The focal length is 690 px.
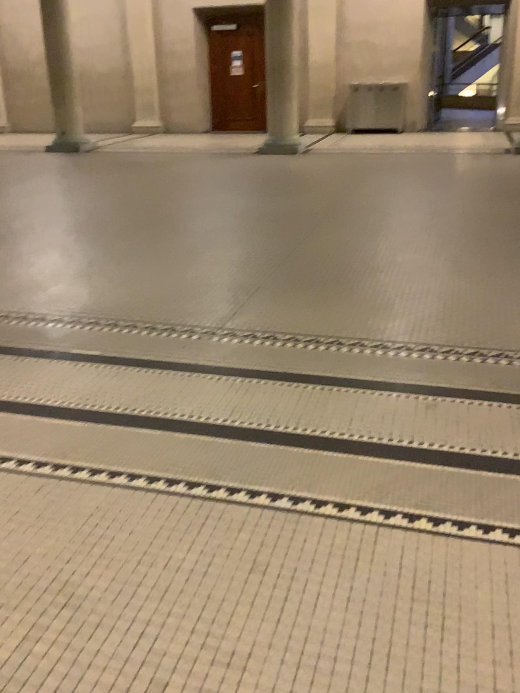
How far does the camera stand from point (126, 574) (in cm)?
215

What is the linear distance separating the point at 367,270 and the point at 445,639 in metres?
3.38

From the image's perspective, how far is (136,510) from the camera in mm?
2431

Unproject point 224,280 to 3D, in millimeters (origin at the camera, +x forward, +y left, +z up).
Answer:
(4876, 252, 472)

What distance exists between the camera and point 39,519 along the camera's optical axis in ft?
7.94

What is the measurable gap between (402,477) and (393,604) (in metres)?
0.65

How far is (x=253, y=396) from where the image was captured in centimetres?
326

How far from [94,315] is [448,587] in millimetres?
2921

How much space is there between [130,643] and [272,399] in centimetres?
149

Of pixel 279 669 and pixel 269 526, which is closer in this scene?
pixel 279 669

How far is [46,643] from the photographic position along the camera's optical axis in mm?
1908

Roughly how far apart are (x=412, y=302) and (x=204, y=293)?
4.51ft

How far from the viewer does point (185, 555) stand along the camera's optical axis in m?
2.23

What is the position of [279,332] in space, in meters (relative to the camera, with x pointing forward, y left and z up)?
(4.05, -0.11, 0.09)

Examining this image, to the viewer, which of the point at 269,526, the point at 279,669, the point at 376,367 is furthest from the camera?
the point at 376,367

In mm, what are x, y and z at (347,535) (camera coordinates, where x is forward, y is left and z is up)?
(2264, -284, -614)

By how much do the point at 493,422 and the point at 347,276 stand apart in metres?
2.12

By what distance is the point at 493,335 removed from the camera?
390cm

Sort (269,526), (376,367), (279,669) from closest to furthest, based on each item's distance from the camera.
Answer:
(279,669), (269,526), (376,367)

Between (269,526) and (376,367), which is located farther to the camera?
(376,367)

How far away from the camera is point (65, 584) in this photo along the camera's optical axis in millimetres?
2117

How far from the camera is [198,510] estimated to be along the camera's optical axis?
2.42 meters
